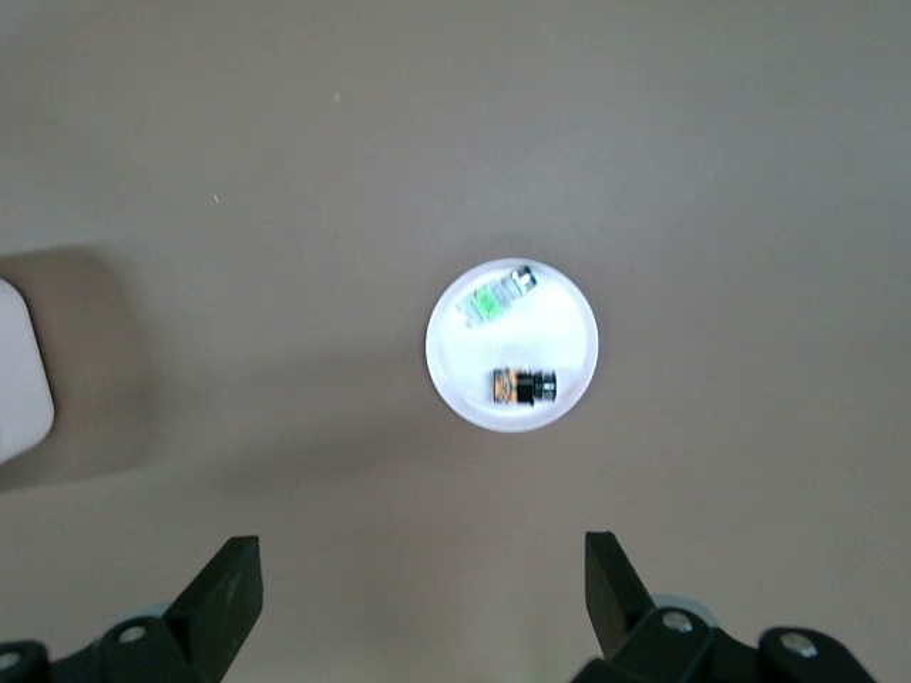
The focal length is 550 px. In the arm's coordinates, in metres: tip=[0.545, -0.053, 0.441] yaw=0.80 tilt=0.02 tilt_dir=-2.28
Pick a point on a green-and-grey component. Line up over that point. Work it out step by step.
Green-and-grey component: pixel (494, 303)
Going straight down, the gripper lands at: (454, 350)
Error right in the image ≈ 0.043 m
Error up in the image ≈ 0.052 m
Image right, in the arm's axes = (cos(yaw), sin(yaw)) = (cos(0.80), sin(0.80)) = (0.697, 0.717)
Image up, in the arm's axes = (-sin(yaw), cos(yaw)) = (-0.717, 0.697)
Move = error right · image right + error up · image up = 0.043 · (0.697, 0.717) + 0.052 · (-0.717, 0.697) = (-0.007, 0.067) m
New position = tip + move = (0.545, -0.053) + (-0.007, 0.067) = (0.538, 0.014) m
Distance to move = √((-0.007)² + 0.067²) = 0.067 m
Lined up before moving (within 0.02 m)? 0.067 ≥ 0.02, so no
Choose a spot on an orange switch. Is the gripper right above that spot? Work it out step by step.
Orange switch: pixel (520, 387)
Going straight down, the gripper lands at: (454, 350)
Error right in the image ≈ 0.072 m
Error up in the image ≈ -0.041 m
Image right, in the arm's axes = (cos(yaw), sin(yaw)) = (cos(0.80), sin(0.80)) = (0.697, 0.717)
Image up, in the arm's axes = (-sin(yaw), cos(yaw)) = (-0.717, 0.697)
Move = error right · image right + error up · image up = 0.072 · (0.697, 0.717) + (-0.041) · (-0.717, 0.697) = (0.080, 0.023) m
New position = tip + move = (0.545, -0.053) + (0.080, 0.023) = (0.625, -0.030) m
Distance to move = √(0.080² + 0.023²) = 0.083 m
Lined up (within 0.02 m)? 0.083 ≥ 0.02, so no
